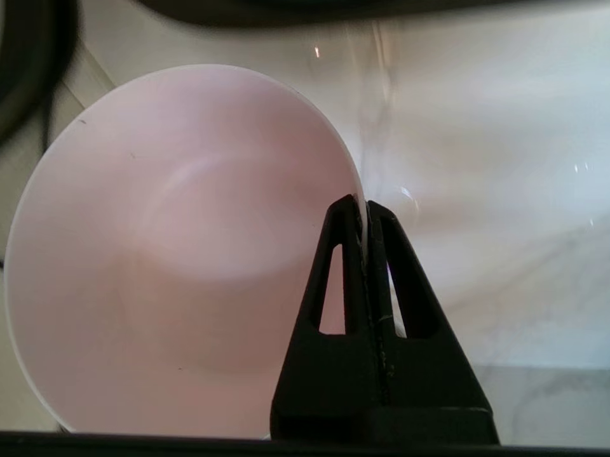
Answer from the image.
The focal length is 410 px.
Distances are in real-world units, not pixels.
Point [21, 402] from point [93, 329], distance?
0.279 m

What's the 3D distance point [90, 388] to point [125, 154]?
0.104 m

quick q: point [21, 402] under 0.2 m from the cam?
no

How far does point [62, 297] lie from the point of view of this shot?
0.184 m

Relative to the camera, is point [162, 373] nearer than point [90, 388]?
no

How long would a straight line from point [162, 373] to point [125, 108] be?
0.123 m

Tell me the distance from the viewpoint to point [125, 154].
0.196 m

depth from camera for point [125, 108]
0.181 m

